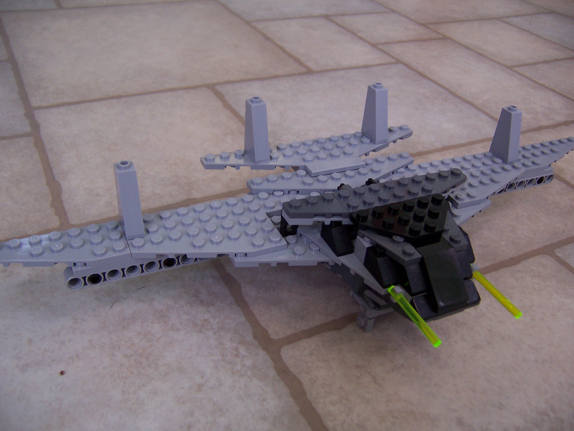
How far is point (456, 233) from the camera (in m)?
0.23
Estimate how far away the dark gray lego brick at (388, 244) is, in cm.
22.3
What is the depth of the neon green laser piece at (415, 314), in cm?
20.8
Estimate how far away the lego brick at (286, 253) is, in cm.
23.8
